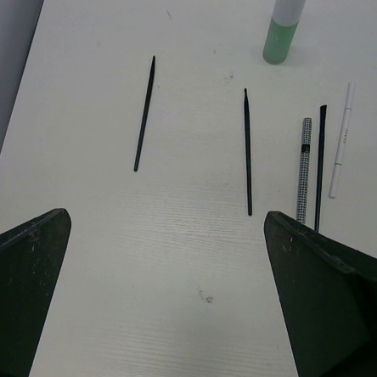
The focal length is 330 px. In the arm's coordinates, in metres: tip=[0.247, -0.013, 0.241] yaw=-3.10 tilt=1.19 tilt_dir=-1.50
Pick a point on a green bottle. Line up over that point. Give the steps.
Green bottle: pixel (284, 20)
Where the gripper would land: (190, 256)
Error right in the image ≈ 0.106 m
Error up in the image ≈ 0.240 m
Image right, in the arm's axes = (cos(yaw), sin(yaw)) = (cos(-3.10), sin(-3.10)) = (-0.999, -0.042)
Image up, in the arm's axes = (-sin(yaw), cos(yaw)) = (0.042, -0.999)
Move = error right · image right + error up · image up = 0.106 · (-0.999, -0.042) + 0.240 · (0.042, -0.999) = (-0.096, -0.244) m
Goal = tip + move = (0.247, -0.013) + (-0.096, -0.244) = (0.151, -0.257) m
Distance to move = √((-0.096)² + (-0.244)²) = 0.262 m
Lined up to begin with (within 0.02 m)? 0.262 ≥ 0.02, so no
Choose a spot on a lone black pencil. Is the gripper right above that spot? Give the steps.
Lone black pencil: pixel (144, 114)
Where the gripper would land: (190, 256)
Error right in the image ≈ -0.057 m
Error up in the image ≈ 0.176 m
Image right, in the arm's axes = (cos(yaw), sin(yaw)) = (cos(-3.10), sin(-3.10)) = (-0.999, -0.042)
Image up, in the arm's axes = (-sin(yaw), cos(yaw)) = (0.042, -0.999)
Move = error right · image right + error up · image up = -0.057 · (-0.999, -0.042) + 0.176 · (0.042, -0.999) = (0.064, -0.173) m
Goal = tip + move = (0.247, -0.013) + (0.064, -0.173) = (0.311, -0.186) m
Distance to move = √(0.064² + (-0.173)²) = 0.184 m
Lined up (within 0.02 m)? 0.184 ≥ 0.02, so no
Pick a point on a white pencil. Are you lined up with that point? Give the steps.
White pencil: pixel (343, 139)
Where the gripper would land: (190, 256)
Error right in the image ≈ 0.182 m
Error up in the image ≈ 0.134 m
Image right, in the arm's axes = (cos(yaw), sin(yaw)) = (cos(-3.10), sin(-3.10)) = (-0.999, -0.042)
Image up, in the arm's axes = (-sin(yaw), cos(yaw)) = (0.042, -0.999)
Move = error right · image right + error up · image up = 0.182 · (-0.999, -0.042) + 0.134 · (0.042, -0.999) = (-0.176, -0.142) m
Goal = tip + move = (0.247, -0.013) + (-0.176, -0.142) = (0.071, -0.155) m
Distance to move = √((-0.176)² + (-0.142)²) = 0.226 m
Lined up (within 0.02 m)? 0.226 ≥ 0.02, so no
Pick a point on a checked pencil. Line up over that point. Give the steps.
Checked pencil: pixel (306, 169)
Where the gripper would land: (190, 256)
Error right in the image ≈ 0.134 m
Error up in the image ≈ 0.097 m
Image right, in the arm's axes = (cos(yaw), sin(yaw)) = (cos(-3.10), sin(-3.10)) = (-0.999, -0.042)
Image up, in the arm's axes = (-sin(yaw), cos(yaw)) = (0.042, -0.999)
Move = error right · image right + error up · image up = 0.134 · (-0.999, -0.042) + 0.097 · (0.042, -0.999) = (-0.130, -0.103) m
Goal = tip + move = (0.247, -0.013) + (-0.130, -0.103) = (0.117, -0.116) m
Distance to move = √((-0.130)² + (-0.103)²) = 0.166 m
Lined up to begin with (within 0.02 m)? 0.166 ≥ 0.02, so no
